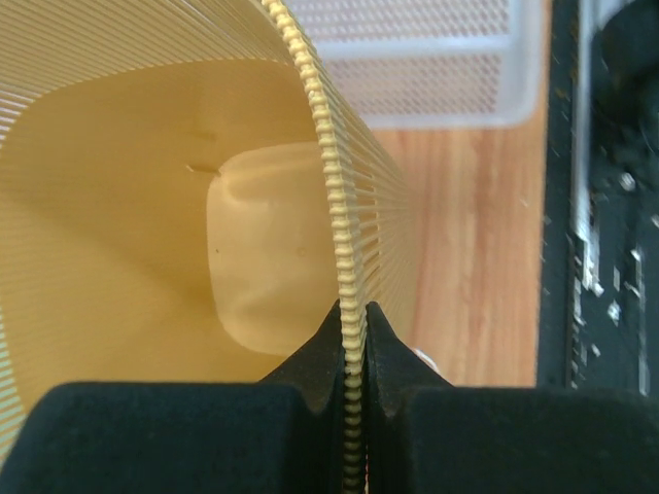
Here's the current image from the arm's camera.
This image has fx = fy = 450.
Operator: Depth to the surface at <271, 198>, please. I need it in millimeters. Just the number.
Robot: 314
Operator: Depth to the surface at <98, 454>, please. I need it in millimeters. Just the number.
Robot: 32
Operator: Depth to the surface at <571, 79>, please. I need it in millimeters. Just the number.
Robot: 500
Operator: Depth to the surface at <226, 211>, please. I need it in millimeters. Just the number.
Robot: 321
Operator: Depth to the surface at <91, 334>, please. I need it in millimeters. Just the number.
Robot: 252
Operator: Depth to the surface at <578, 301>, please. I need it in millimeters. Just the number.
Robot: 444
